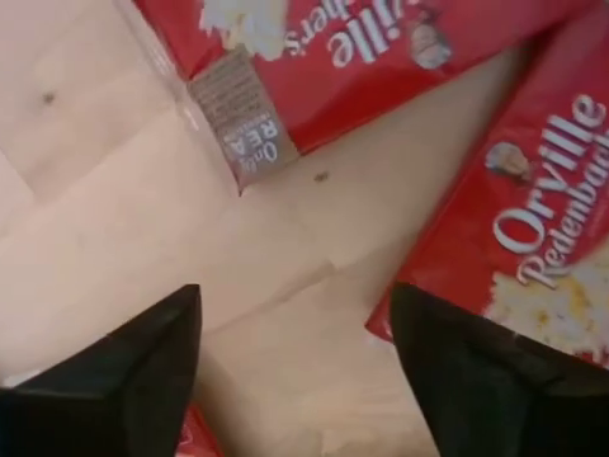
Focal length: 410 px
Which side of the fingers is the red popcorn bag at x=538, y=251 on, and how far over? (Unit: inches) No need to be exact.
3 inches to the right.
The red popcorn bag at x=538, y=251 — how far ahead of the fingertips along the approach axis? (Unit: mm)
35 millimeters.
